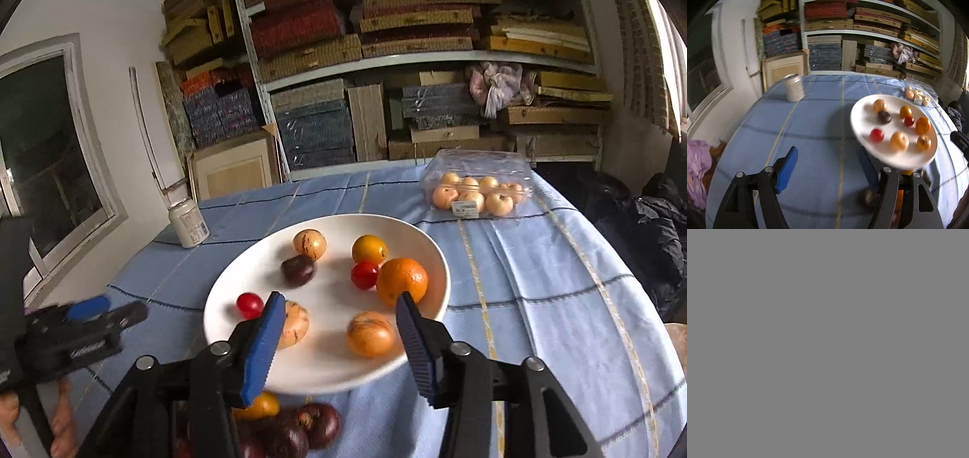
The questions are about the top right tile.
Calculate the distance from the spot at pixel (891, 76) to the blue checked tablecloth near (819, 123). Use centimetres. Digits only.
130.2
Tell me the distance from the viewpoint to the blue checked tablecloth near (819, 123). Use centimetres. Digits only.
28.7
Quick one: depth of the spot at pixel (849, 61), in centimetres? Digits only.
115.7
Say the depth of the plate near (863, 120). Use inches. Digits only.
10.9
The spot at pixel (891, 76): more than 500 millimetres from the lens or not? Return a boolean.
true
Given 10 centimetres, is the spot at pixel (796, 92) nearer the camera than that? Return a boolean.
false
